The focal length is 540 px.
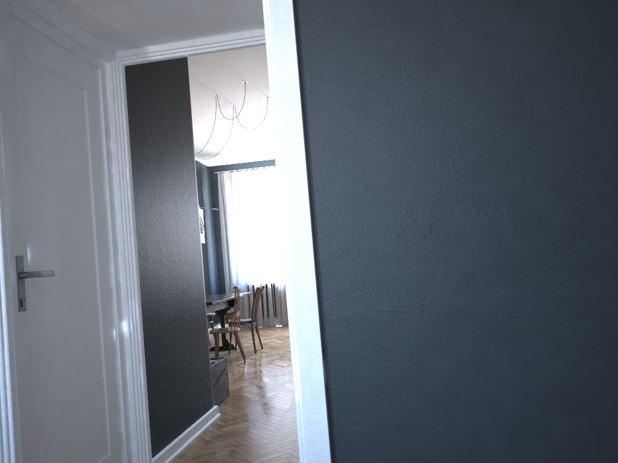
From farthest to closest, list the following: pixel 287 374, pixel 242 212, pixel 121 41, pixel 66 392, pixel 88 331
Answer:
pixel 242 212, pixel 287 374, pixel 121 41, pixel 88 331, pixel 66 392

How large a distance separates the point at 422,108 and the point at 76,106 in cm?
171

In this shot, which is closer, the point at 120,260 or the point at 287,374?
the point at 120,260

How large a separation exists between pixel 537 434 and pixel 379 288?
0.61 metres

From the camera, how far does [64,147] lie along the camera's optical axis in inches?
94.1

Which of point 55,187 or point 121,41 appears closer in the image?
point 55,187

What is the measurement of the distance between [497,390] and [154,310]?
2.08 meters

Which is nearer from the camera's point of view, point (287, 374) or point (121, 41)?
point (121, 41)

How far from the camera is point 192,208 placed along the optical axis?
3791 mm

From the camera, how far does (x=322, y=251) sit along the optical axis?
165 centimetres

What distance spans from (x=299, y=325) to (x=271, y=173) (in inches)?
310

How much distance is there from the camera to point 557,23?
1558 mm

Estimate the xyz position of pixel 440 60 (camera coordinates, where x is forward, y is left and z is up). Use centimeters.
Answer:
(161, -39, 54)

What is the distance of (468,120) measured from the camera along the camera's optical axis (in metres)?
1.59

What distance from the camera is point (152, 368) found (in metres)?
2.97

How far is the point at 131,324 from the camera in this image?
2.72m

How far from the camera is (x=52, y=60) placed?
92.5 inches

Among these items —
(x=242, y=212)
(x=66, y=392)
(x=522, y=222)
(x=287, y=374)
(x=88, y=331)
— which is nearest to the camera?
(x=522, y=222)

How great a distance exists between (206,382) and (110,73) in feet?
7.02

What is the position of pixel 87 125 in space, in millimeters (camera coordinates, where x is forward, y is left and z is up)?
(2591, 1074, 554)

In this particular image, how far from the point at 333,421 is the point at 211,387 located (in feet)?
7.91

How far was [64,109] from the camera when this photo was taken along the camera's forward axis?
2.42m

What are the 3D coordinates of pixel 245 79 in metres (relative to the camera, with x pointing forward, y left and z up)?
(5.55, 0.66, 1.66)
